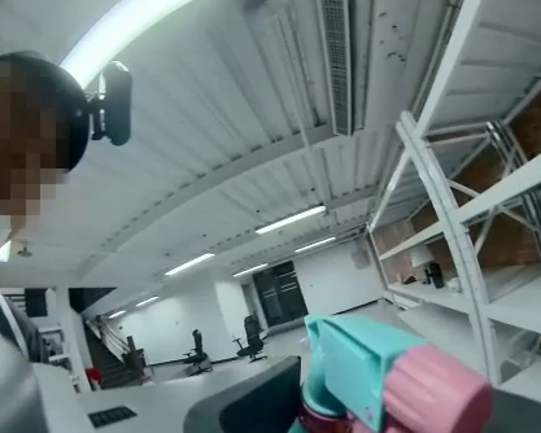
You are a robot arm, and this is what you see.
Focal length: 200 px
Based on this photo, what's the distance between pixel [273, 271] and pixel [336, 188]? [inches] I get 134.4 in.
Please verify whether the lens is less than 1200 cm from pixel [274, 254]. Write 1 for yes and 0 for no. 1
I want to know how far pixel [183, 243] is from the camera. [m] 3.952 m, roughly.
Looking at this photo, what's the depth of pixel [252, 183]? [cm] It's 283.2 cm away.
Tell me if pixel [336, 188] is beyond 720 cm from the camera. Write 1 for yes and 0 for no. 0
